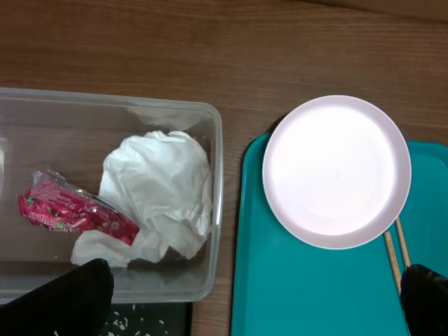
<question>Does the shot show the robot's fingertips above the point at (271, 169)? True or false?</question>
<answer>false</answer>
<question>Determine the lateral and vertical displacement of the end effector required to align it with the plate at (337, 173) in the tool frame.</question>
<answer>0.101 metres right / 0.104 metres down</answer>
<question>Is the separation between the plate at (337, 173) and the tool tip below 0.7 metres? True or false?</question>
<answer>true</answer>
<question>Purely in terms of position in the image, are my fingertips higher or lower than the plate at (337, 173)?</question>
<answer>lower</answer>
